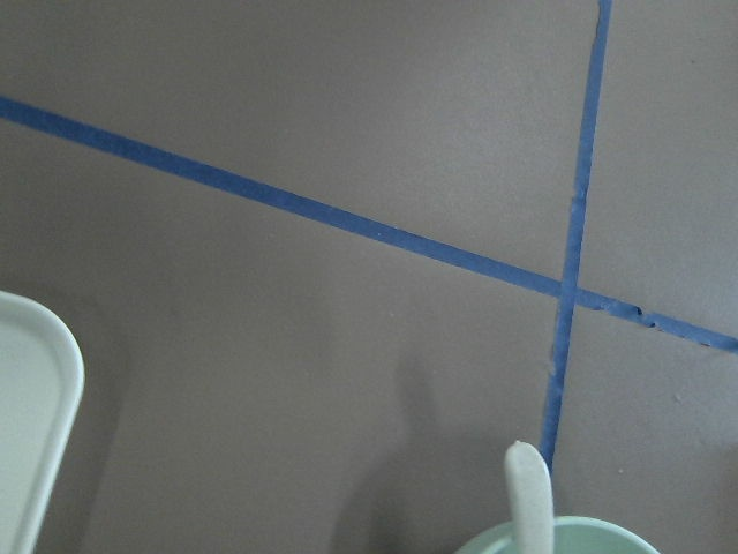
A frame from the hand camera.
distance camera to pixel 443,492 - 10.5 inches
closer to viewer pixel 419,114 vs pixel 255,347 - pixel 255,347
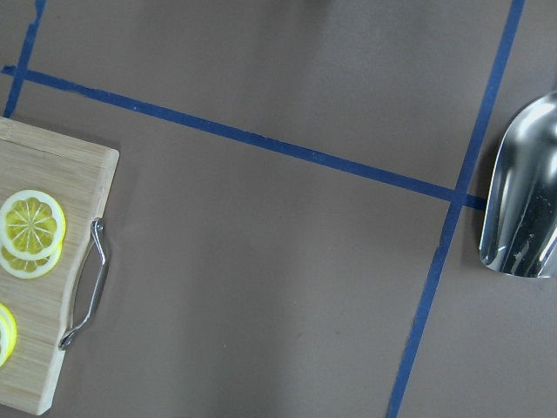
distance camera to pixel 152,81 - 13.9 inches
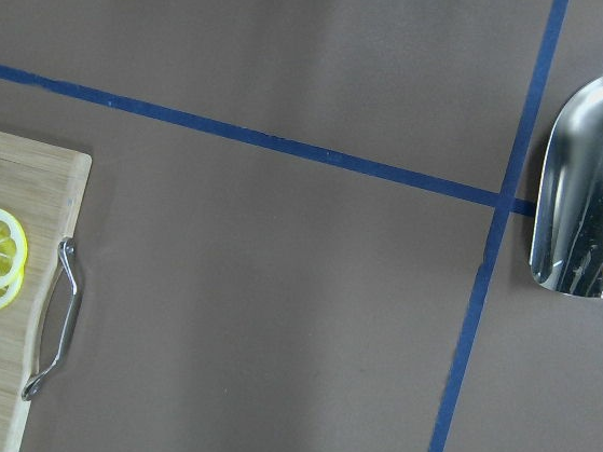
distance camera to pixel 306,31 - 13.8 inches
